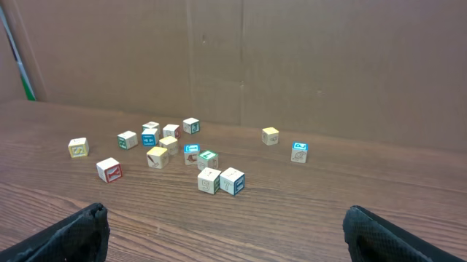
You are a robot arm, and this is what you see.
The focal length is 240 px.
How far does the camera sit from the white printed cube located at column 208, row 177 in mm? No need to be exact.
Approx. 392 mm.
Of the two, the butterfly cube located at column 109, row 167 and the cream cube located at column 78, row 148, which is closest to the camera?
The butterfly cube.
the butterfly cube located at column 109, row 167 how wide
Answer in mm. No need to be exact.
Approx. 38 mm.
